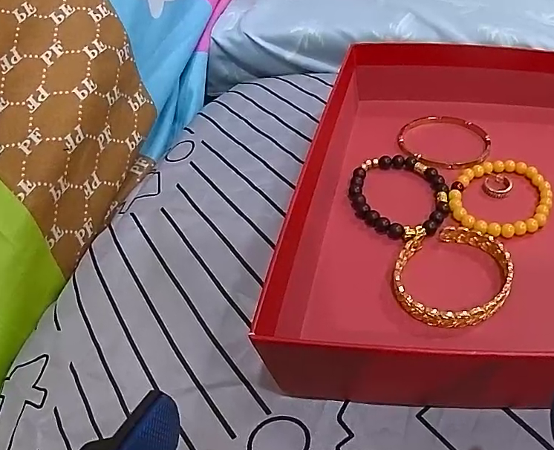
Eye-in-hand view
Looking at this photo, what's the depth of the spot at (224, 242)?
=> 26.1 centimeters.
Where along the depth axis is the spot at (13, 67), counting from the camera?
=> 25.4 centimeters.
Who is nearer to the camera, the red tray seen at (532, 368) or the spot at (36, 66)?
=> The red tray seen at (532, 368).
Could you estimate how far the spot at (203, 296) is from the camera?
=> 23.6 centimeters.
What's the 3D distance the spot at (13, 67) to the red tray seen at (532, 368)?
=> 32.7 centimeters.
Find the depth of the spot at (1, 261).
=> 23.5 centimeters.
